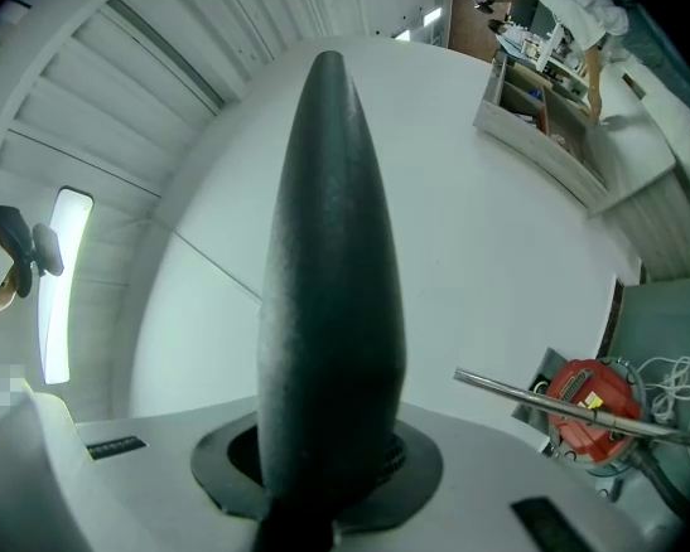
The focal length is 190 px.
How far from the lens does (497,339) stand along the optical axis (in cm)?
52.6

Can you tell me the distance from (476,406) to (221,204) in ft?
4.367

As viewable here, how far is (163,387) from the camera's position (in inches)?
27.41

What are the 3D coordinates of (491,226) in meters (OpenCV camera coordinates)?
(0.513, -0.177, 0.584)

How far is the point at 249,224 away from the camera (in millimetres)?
734

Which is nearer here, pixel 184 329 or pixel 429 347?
pixel 429 347

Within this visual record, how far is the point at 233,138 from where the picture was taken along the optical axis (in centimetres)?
85.9

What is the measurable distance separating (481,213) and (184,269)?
130.6 centimetres

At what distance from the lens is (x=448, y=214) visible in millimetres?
615

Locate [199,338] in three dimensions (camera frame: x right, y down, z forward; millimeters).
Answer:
(-657, 281, 695)

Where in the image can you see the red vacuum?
(582,427)

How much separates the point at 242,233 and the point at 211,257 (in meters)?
0.199

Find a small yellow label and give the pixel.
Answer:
[593,398]

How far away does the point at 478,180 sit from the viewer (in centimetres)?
61.5

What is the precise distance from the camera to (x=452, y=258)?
1.939ft

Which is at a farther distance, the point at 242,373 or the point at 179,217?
the point at 179,217

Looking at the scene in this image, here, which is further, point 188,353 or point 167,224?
point 167,224

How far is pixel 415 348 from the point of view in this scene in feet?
1.855

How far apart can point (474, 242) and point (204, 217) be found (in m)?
1.165
